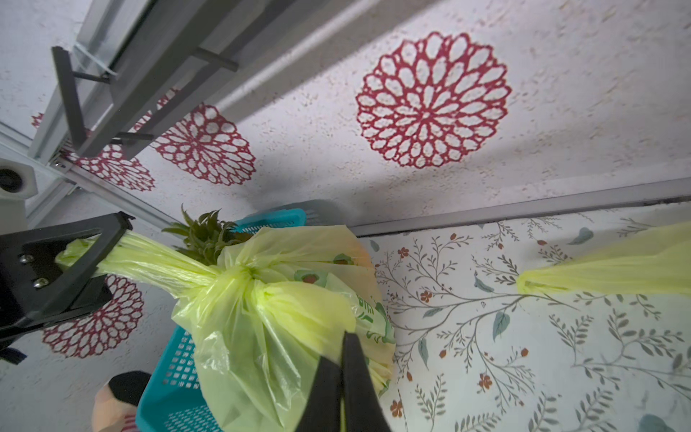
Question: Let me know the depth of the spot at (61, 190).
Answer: About 53.3 cm.

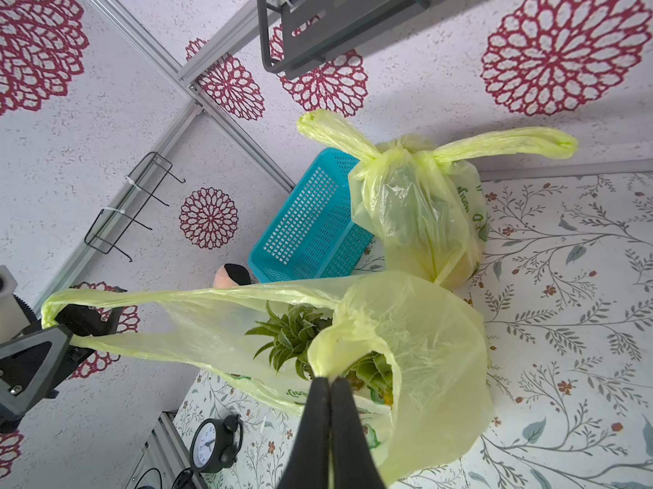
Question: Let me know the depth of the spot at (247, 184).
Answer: About 88.8 cm.

